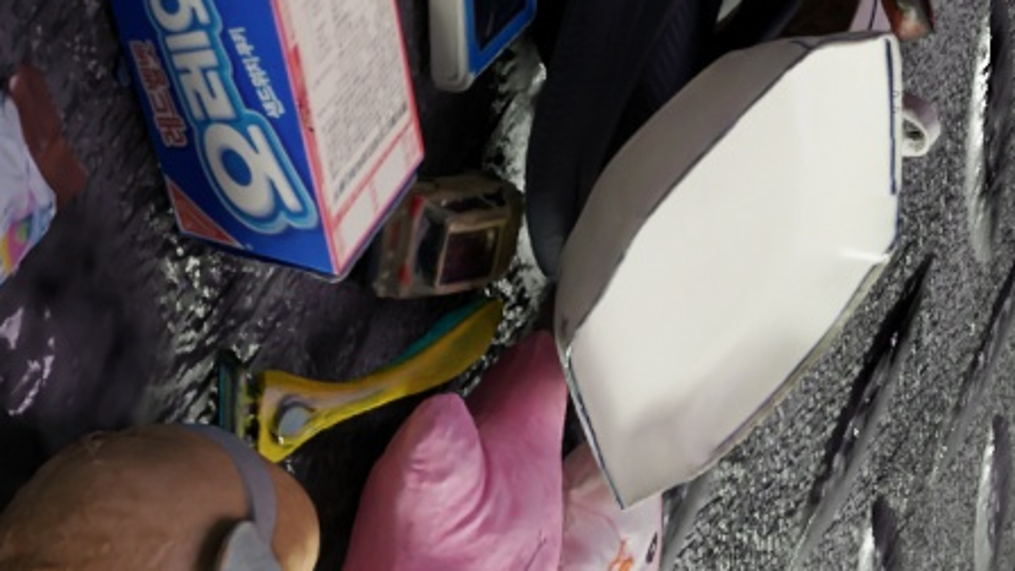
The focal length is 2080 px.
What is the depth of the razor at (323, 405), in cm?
66.9
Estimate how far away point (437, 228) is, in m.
0.69
